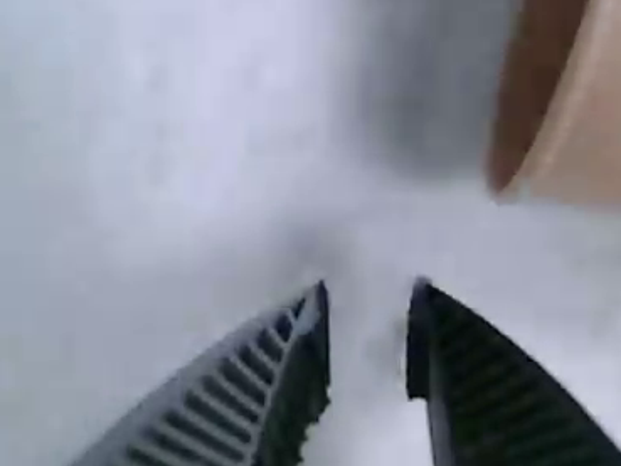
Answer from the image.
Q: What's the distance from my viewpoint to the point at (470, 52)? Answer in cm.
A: 14.6cm
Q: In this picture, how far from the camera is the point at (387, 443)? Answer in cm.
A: 13.5cm
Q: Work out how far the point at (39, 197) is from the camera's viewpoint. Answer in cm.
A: 14.6cm
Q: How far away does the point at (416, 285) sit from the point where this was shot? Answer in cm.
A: 13.2cm
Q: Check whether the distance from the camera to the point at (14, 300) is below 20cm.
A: Yes
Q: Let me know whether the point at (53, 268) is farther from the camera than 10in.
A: No
